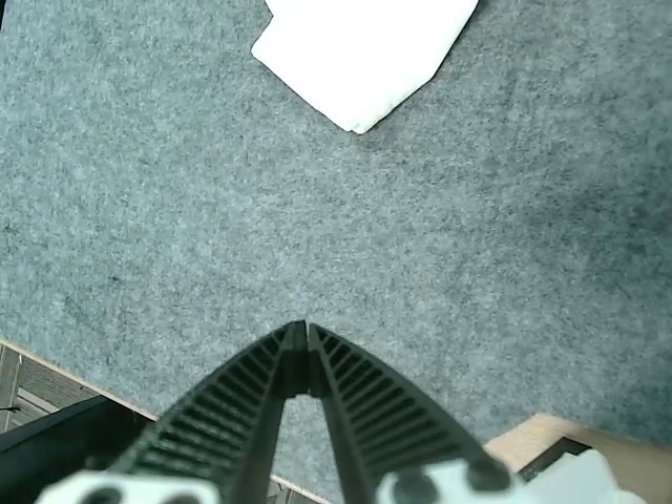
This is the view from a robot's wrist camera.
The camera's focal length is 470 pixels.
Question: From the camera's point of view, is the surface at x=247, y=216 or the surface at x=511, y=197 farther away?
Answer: surface at x=247, y=216

